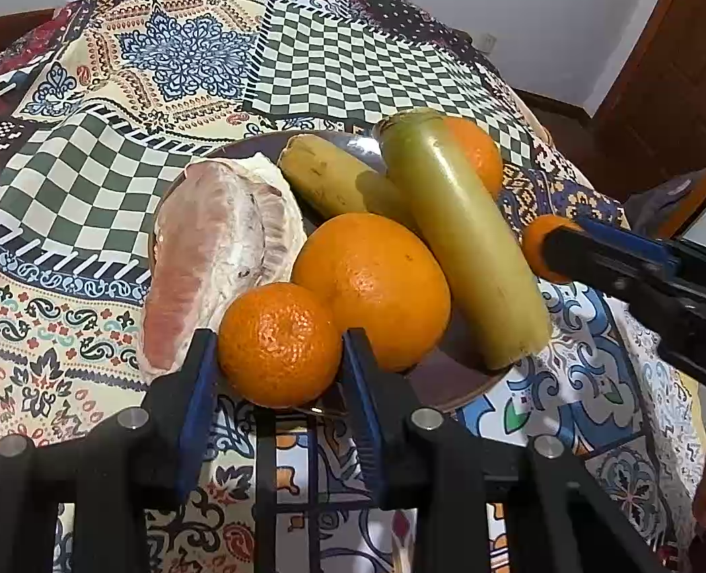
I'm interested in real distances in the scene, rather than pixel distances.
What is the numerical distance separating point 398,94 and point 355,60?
7.2 centimetres

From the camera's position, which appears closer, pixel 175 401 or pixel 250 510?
pixel 175 401

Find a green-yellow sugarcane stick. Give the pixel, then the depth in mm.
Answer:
(458, 233), 154 mm

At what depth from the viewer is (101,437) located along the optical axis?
0.066m

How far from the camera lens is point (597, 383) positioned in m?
0.199

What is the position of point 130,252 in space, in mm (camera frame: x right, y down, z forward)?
(-100, -14, 167)

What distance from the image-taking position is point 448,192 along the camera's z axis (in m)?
0.155

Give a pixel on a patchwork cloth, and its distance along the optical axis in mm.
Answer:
(173, 58), 277 mm

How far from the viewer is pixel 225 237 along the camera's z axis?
5.31 inches

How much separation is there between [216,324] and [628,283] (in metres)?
0.144

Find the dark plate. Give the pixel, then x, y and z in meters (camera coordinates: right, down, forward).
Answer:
(443,381), at (0.037, 0.039, 0.162)

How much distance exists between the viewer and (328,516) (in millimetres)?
136

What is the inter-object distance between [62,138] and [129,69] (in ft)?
0.340

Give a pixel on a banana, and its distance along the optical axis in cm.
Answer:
(334, 179), 20.2 cm

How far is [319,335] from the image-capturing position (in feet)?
0.374

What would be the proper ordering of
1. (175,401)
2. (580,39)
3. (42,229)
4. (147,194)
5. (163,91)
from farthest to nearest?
(580,39) → (163,91) → (147,194) → (42,229) → (175,401)

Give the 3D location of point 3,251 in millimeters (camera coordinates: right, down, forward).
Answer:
(-149, -11, 131)

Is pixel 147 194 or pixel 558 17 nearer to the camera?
pixel 147 194

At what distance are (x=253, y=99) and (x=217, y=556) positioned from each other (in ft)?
0.955

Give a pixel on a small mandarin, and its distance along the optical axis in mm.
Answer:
[279,342], 108 mm

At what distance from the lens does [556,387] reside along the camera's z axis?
0.193 metres

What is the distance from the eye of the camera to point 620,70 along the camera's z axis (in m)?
1.608
